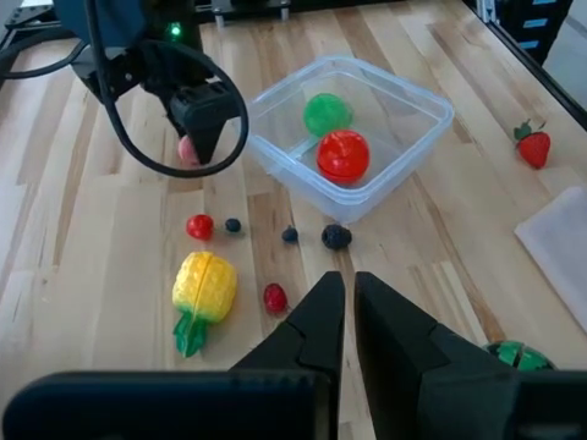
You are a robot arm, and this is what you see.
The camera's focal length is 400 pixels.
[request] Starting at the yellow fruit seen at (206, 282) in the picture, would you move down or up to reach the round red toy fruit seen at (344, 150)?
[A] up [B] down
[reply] A
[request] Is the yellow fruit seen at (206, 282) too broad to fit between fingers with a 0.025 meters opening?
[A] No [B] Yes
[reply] B
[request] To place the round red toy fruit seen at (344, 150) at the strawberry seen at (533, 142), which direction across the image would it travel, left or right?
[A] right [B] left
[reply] A
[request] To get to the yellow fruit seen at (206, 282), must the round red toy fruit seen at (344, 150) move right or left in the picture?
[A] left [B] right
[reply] A
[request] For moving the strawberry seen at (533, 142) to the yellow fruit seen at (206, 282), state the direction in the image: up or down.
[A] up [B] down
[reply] B
